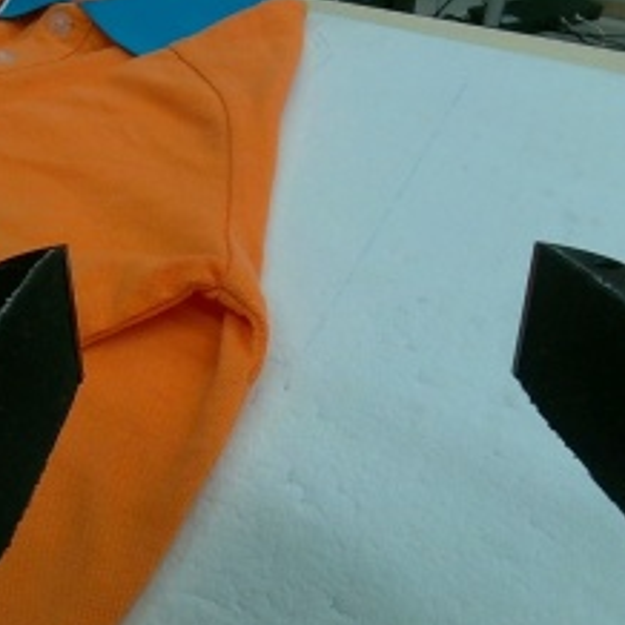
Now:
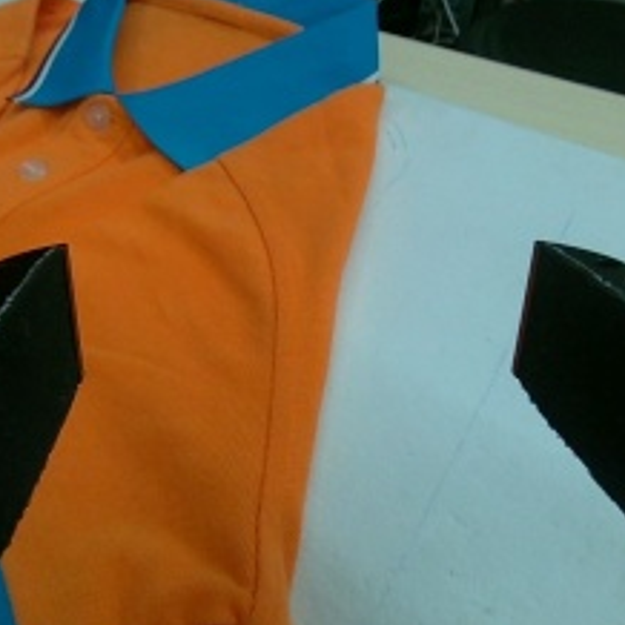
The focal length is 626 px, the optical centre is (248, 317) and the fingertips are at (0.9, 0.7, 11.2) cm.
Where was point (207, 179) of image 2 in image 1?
[161, 59]
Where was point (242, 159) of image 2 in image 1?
[190, 45]
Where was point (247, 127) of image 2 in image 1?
[194, 24]
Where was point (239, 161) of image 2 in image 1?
[188, 47]
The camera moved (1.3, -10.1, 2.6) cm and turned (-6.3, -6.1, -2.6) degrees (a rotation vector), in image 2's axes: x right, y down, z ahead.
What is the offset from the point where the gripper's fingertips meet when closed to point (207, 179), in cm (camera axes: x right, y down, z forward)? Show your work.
Same point in image 1: (161, 59)
Lens distortion: small
Without the rotation = (161, 59) rotated by (6.3, 6.1, 2.6) degrees = (239, -26)
Shift in y = -26 - 179 = -205 px
Pixels from centre = -26 - 317 = -343 px
Depth = (focal length * move down - pixels from centre * move ahead) / shift = (626 * (-10.1) - (-343) * 2.6) / (-205) = (-6322.6 - (-891.8)) / (-205) = -5430.8 / (-205) = 26.5 cm
Right of the camera = (x - centre x) * depth / focal length = (207 - 248) * 26.5 / 626 = -1.7 cm
Down from the camera = (y - centre y) * depth / focal length = (179 - 317) * 26.5 / 626 = -5.8 cm
Offset = (right, down, depth) - fingertips = (-1.7, -5.8, 26.5) - (0.9, 0.7, 11.2) = (-2.6, -6.5, 15.3) cm
Is that point where the fingertips would close? no
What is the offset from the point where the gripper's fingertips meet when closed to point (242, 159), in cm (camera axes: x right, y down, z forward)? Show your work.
Same point in image 1: (190, 45)
Lens distortion: small
Without the rotation = (190, 45) rotated by (6.3, 6.1, 2.6) degrees = (270, -41)
Shift in y = -41 - 159 = -200 px
Pixels from centre = -41 - 317 = -358 px
Depth = (focal length * move down - pixels from centre * move ahead) / shift = (626 * (-10.1) - (-358) * 2.6) / (-200) = (-6322.6 - (-930.8)) / (-200) = -5391.8 / (-200) = 27.0 cm
Right of the camera = (x - centre x) * depth / focal length = (242 - 248) * 27.0 / 626 = -0.3 cm
Down from the camera = (y - centre y) * depth / focal length = (159 - 317) * 27.0 / 626 = -6.8 cm
Offset = (right, down, depth) - fingertips = (-0.3, -6.8, 27.0) - (0.9, 0.7, 11.2) = (-1.2, -7.5, 15.8) cm
Is that point where the fingertips would close? no
